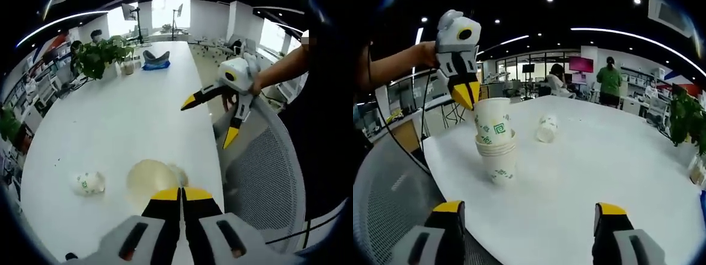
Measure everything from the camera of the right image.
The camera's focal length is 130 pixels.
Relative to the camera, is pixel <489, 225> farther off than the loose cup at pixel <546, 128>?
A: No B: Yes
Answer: A
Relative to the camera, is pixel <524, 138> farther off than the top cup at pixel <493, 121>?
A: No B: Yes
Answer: B
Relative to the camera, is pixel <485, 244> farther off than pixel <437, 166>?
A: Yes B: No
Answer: B
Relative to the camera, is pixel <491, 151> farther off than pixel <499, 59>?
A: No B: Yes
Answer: A
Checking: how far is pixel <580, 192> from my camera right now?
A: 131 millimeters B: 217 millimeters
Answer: B
